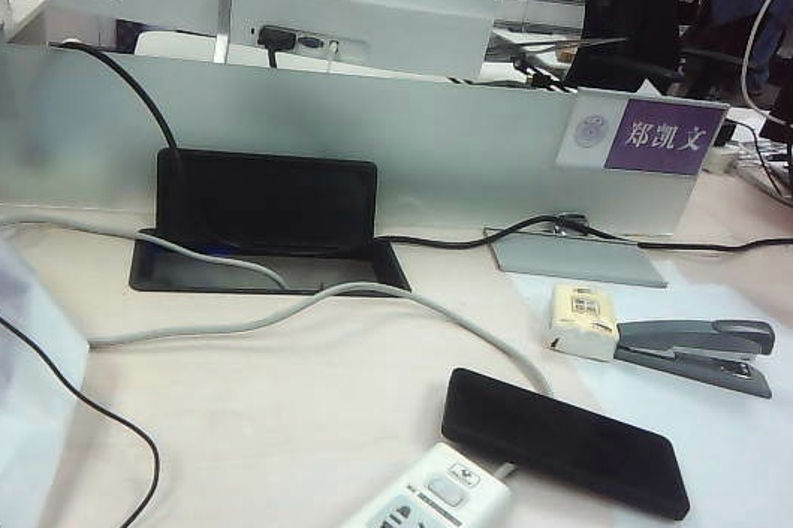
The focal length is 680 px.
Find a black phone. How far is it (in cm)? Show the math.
Pixel: (615, 459)
Edge pixels: (447, 403), (682, 482)
Size in pixels = sqrt((682 - 447)**2 + (482 - 403)**2) = 248 px
Real size ~ 16.8 cm
Depth = focal length * real size / size in pixels = 680 * 16.8 / 248 = 46.1 cm
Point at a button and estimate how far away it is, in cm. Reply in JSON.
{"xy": [445, 489], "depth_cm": 40.9}
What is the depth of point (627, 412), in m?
0.548
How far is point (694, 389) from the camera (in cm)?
58.5
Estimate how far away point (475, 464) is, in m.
0.470
